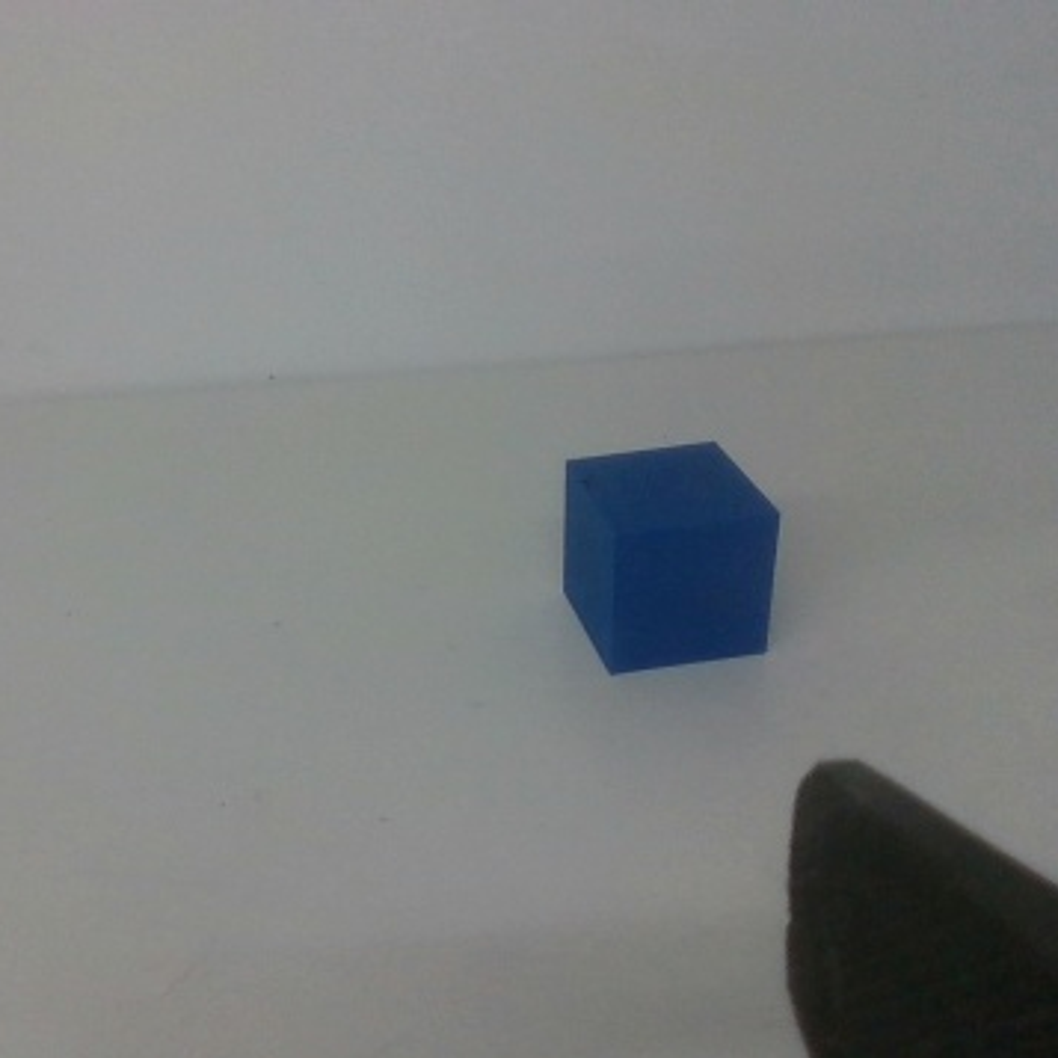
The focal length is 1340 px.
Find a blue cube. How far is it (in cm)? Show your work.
Position in the image: (668, 514)
Edge pixels: (657, 449), (685, 663)
Size in pixels = √((685 − 657)² + (663 − 449)²) = 216 px
Actual size ≈ 6.8 cm
Distance from the camera = focal length × actual size ÷ size in pixels = 1340 × 6.8 ÷ 216 = 42.2 cm
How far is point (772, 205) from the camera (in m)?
0.603
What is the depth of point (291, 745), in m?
0.398
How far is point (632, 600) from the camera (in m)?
0.401
